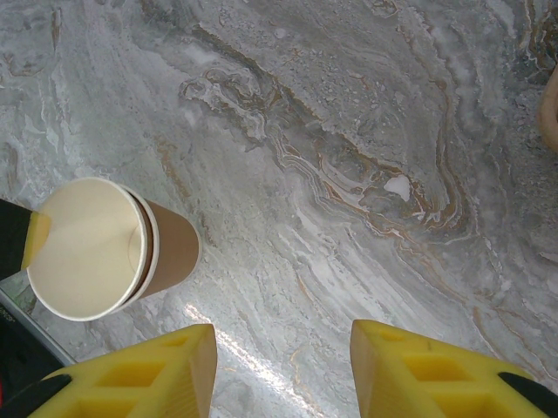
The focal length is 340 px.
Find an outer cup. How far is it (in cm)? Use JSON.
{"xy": [88, 269], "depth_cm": 24.0}
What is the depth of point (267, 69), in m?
0.313
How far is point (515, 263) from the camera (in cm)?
24.7
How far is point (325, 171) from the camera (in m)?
0.289
